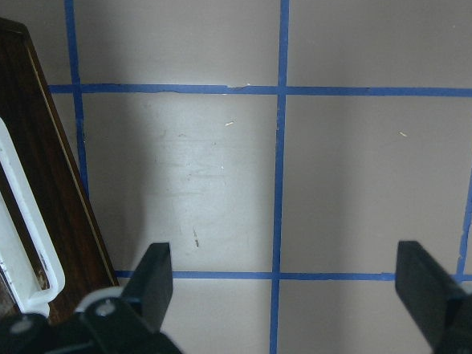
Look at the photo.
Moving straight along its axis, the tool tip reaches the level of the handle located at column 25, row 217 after 12.6 centimetres.
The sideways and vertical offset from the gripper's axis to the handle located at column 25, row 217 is 19.5 centimetres left and 3.4 centimetres down.
